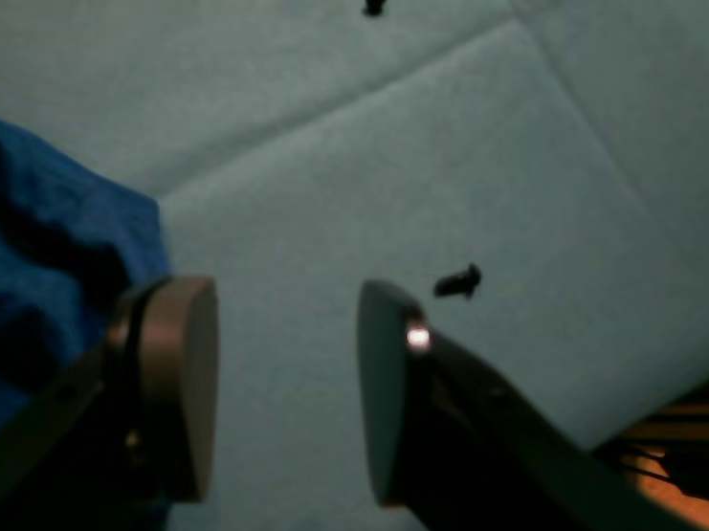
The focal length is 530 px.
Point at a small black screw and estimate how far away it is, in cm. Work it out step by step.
Position in the image: (462, 280)
Opposite edges: (438, 297), (480, 275)
Size in the image = sqrt((480 - 438)**2 + (297 - 275)**2) = 47 px
Real size ~ 1.9 cm
Distance from the camera = focal length * real size / size in the image = 530 * 1.9 / 47 = 21.4 cm
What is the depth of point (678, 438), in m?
0.445
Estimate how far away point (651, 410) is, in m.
0.206
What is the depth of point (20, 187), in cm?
18.0
